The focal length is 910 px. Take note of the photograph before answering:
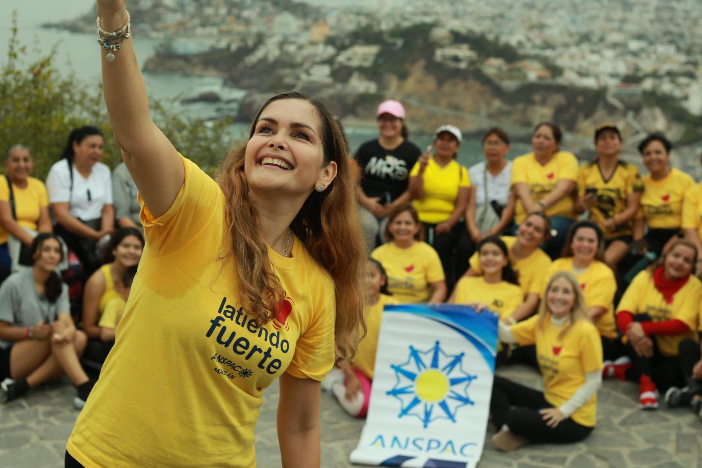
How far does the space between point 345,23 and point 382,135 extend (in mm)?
14082

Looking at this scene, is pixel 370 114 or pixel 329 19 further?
pixel 329 19

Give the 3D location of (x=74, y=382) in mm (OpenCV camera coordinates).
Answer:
(-1967, 1053, 6501)

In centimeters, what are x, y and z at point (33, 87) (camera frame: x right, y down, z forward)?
(-379, -175, 1085)

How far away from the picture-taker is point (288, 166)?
2.16m

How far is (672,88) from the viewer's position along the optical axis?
44.5 ft

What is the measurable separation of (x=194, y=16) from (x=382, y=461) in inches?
559

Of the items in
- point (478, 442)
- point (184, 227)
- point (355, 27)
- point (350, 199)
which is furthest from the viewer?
point (355, 27)

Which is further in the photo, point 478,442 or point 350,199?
point 478,442

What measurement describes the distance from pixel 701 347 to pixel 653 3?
24.1m

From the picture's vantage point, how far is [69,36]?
41.1ft

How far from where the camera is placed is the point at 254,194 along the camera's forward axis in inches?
86.1

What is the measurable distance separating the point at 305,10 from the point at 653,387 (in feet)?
58.3

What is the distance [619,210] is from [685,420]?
2.09 m

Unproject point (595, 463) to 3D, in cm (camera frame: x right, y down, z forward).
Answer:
(155, 146, 579)

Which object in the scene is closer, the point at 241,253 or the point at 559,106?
the point at 241,253

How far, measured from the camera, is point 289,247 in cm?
234

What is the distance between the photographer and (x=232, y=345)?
6.81 feet

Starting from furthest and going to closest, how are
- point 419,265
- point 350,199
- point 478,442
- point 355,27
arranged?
point 355,27 > point 419,265 > point 478,442 > point 350,199

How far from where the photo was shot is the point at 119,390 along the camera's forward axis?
2.11m

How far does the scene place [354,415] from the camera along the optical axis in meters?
6.49

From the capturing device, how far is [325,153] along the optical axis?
2321 mm

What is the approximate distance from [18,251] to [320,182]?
5.65 m
